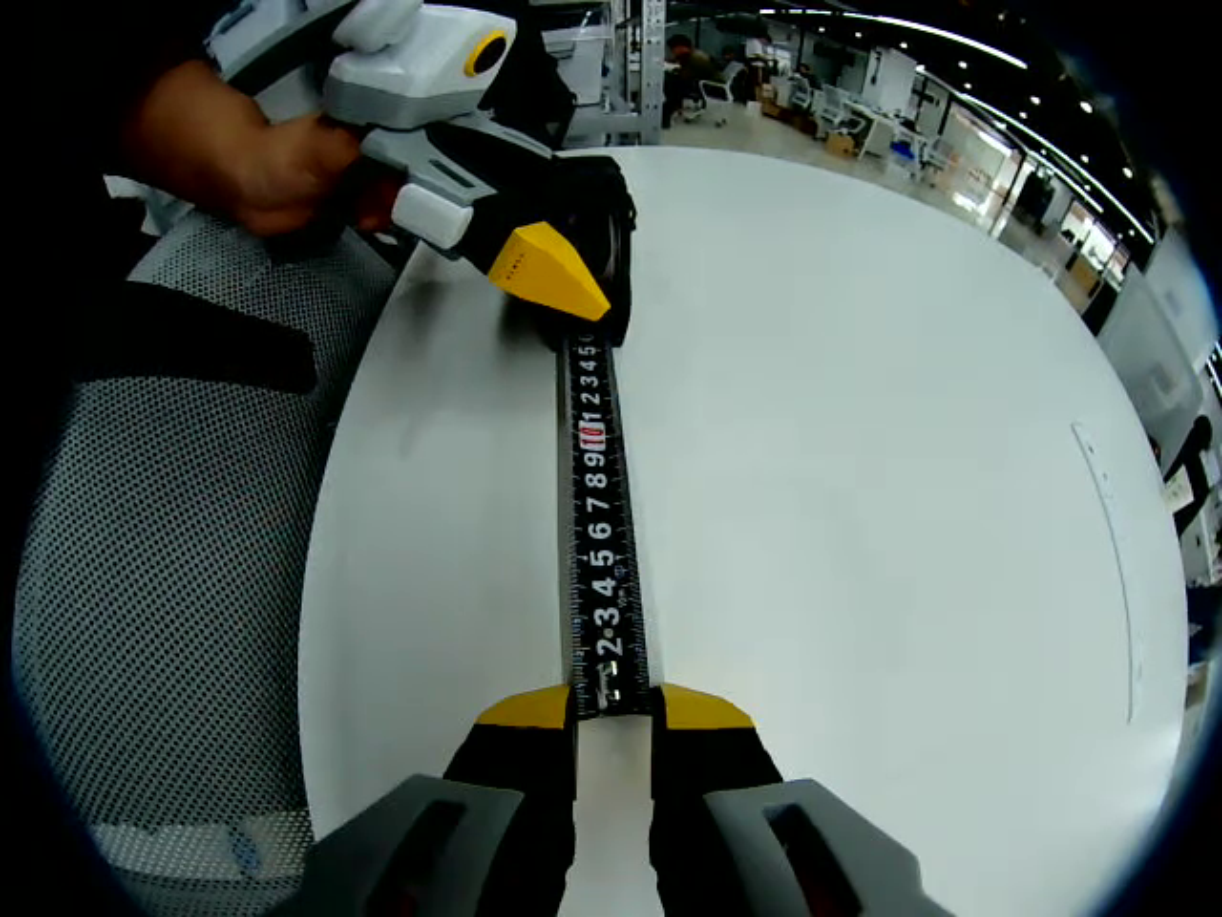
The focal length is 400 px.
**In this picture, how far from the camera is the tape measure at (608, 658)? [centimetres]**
11.1 centimetres.

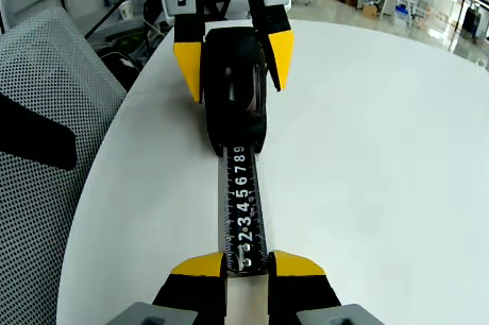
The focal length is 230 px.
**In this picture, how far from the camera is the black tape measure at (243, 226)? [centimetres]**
12.9 centimetres.

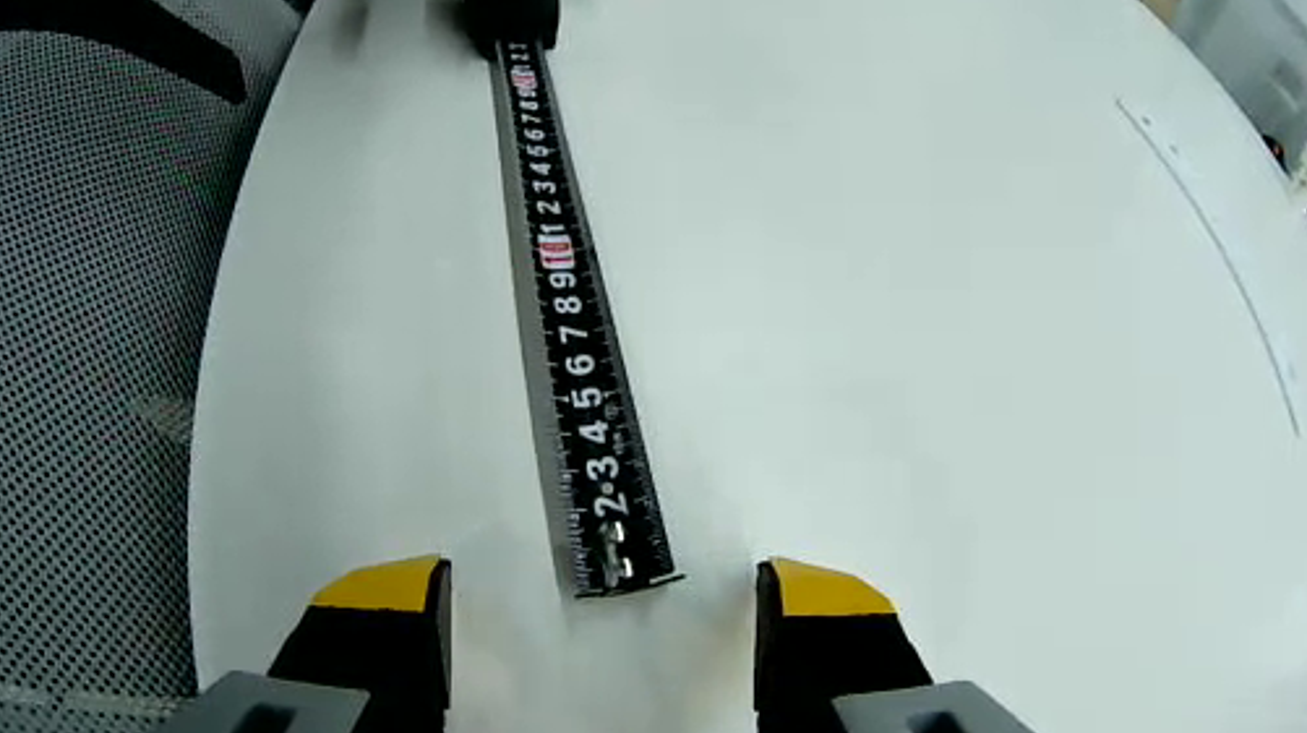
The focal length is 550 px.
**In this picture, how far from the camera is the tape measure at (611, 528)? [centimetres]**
12.9 centimetres.

